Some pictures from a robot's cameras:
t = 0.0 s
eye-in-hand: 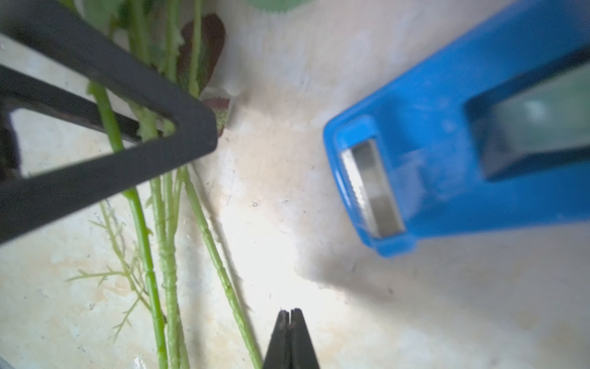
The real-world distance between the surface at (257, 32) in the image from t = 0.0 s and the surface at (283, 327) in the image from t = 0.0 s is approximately 117 millimetres.
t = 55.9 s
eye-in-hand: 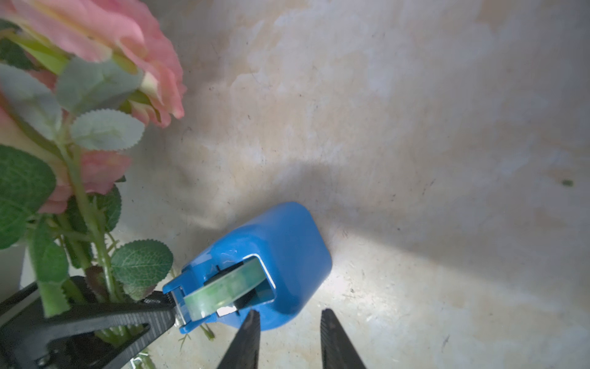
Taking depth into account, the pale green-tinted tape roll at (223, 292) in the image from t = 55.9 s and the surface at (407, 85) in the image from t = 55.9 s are 135 millimetres apart.
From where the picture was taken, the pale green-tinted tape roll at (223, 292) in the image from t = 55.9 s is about 103 millimetres away.
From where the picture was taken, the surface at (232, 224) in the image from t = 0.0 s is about 119 millimetres away.
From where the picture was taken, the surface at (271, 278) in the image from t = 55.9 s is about 103 millimetres away.
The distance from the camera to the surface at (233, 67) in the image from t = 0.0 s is 100 millimetres.
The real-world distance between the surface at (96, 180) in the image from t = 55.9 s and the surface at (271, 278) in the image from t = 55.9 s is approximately 123 millimetres.
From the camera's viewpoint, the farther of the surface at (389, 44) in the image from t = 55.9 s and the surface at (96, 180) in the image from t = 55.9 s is the surface at (96, 180) in the image from t = 55.9 s.
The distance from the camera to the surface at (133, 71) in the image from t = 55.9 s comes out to 104 millimetres.
